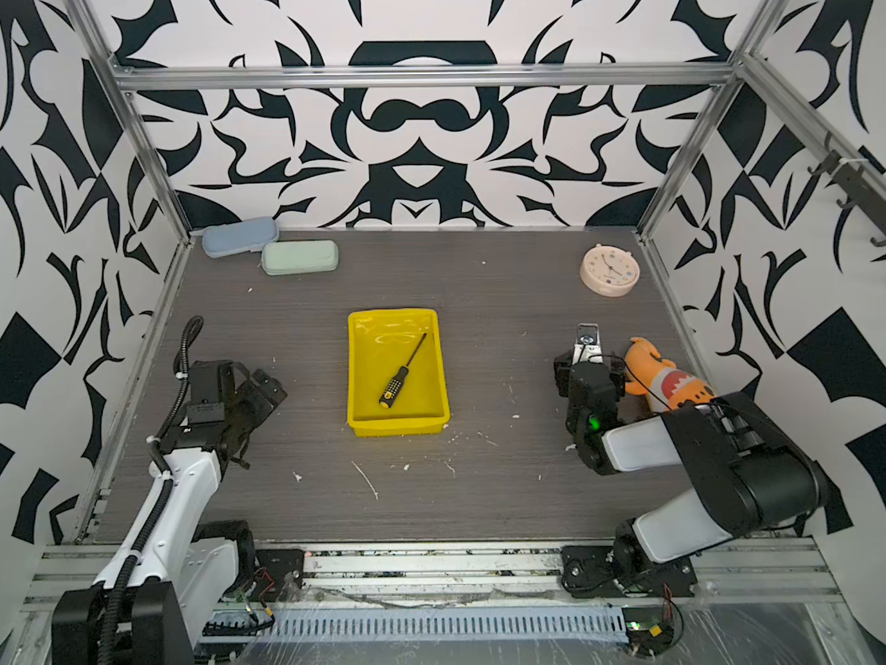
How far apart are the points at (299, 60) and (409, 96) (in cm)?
23.0
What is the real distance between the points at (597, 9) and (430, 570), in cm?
99.7
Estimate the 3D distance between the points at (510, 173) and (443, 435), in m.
0.635
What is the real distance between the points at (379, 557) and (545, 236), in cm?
83.9
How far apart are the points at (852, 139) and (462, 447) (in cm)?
77.5
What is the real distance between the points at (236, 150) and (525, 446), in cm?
87.3
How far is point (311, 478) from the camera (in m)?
0.852
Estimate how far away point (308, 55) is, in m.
0.940
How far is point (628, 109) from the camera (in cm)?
102.9
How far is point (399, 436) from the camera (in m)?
0.901
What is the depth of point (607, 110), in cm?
103.6
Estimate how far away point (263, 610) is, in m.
0.697
